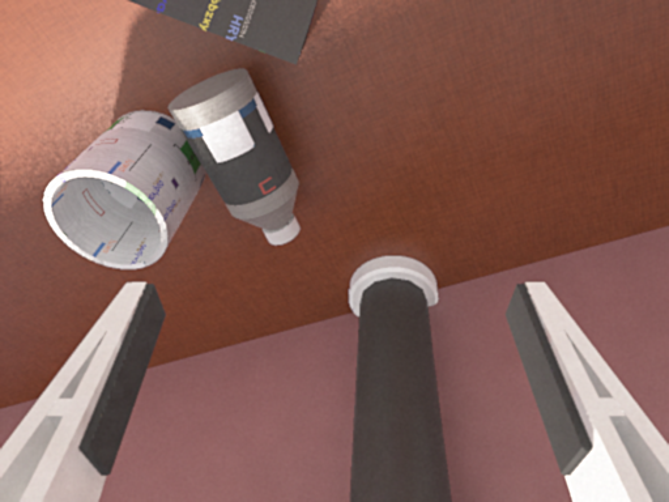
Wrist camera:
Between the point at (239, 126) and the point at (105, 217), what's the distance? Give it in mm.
149 mm
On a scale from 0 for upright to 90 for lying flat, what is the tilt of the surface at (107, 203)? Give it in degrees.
0 deg
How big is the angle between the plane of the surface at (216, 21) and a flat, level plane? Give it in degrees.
49 deg
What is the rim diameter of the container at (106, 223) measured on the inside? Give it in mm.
78 mm
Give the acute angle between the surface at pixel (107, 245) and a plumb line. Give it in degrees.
0 deg
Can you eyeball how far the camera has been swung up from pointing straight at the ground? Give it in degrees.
40 deg
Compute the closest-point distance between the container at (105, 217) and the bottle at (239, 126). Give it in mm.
14 mm
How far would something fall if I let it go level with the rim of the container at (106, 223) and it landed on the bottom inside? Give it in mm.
94 mm
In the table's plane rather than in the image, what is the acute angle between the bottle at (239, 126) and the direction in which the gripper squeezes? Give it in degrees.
70 deg
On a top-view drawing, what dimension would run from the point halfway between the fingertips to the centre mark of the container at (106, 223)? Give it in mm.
216 mm
